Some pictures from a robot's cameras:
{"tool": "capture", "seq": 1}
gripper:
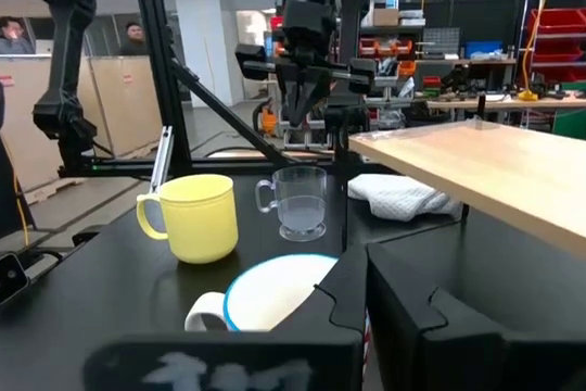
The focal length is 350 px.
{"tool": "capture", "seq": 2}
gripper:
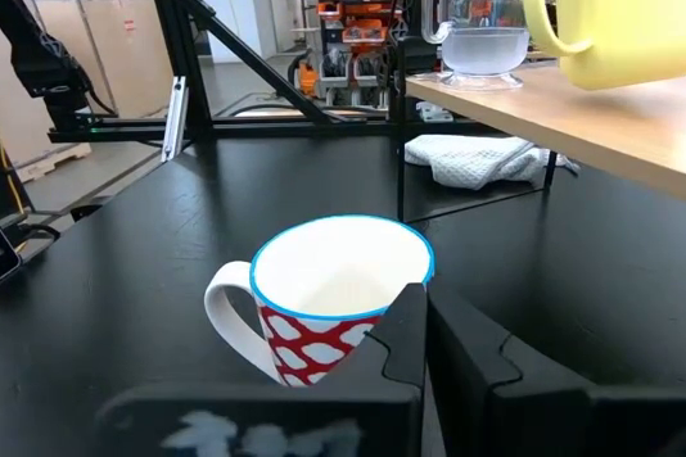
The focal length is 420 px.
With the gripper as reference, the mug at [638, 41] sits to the right.
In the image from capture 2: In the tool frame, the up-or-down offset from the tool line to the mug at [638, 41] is 7.1 centimetres up.
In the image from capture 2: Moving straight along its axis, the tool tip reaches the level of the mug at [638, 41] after 14.9 centimetres.
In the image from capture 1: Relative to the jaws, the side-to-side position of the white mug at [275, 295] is 4.6 centimetres to the left.
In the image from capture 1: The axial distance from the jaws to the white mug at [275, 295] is 9.0 centimetres.
